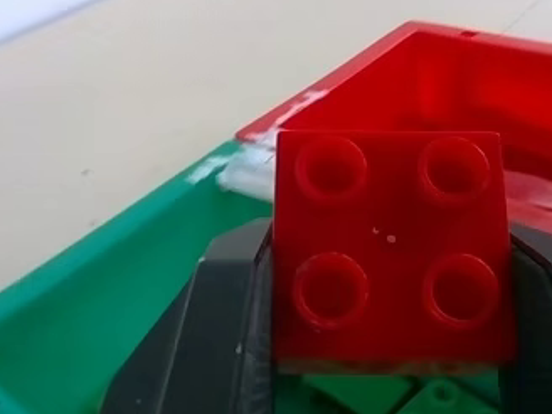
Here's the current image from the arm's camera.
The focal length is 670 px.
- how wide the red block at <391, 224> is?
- ~1.2in
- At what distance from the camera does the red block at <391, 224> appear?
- ~3.5in
